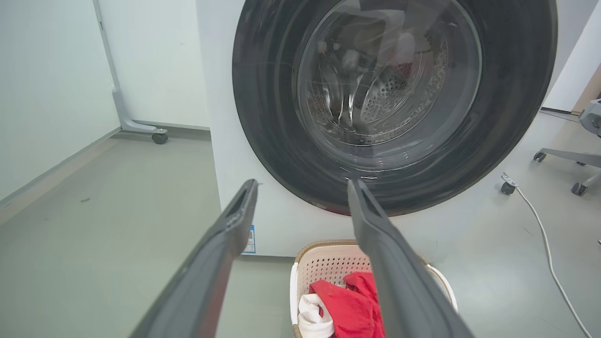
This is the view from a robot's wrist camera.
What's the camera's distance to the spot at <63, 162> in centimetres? 85.8 cm
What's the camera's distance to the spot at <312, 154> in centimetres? 44.0 cm
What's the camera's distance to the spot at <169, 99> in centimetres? 108.7 cm
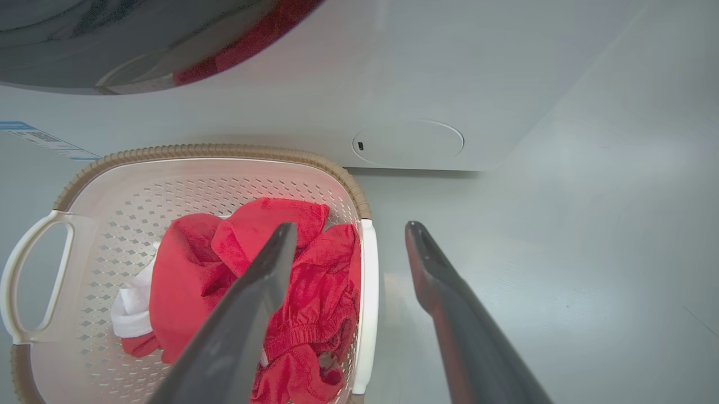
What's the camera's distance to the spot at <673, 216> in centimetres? 29.6 cm
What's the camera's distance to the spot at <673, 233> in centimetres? 29.0 cm
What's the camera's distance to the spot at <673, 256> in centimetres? 28.4 cm
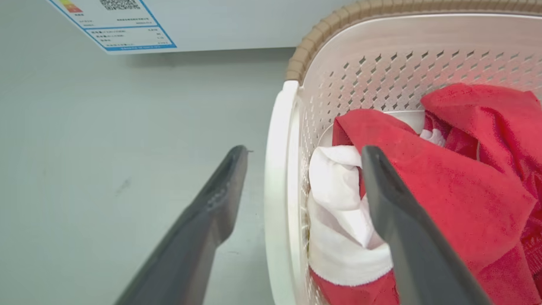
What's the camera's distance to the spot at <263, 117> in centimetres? 32.1 cm
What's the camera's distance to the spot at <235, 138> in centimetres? 32.0 cm
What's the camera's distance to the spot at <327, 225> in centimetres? 20.4 cm
